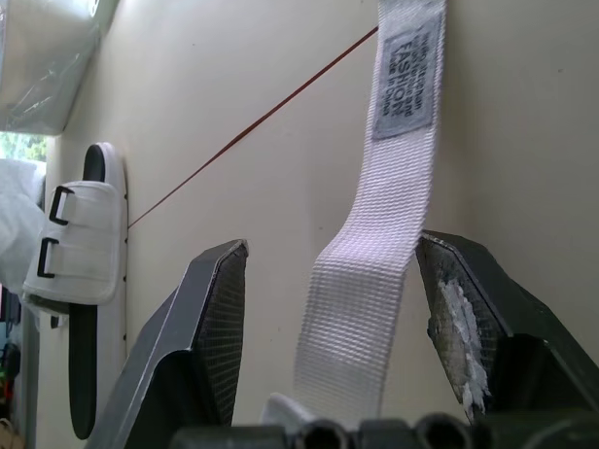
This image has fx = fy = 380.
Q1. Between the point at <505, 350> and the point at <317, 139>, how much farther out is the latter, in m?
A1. 0.086 metres

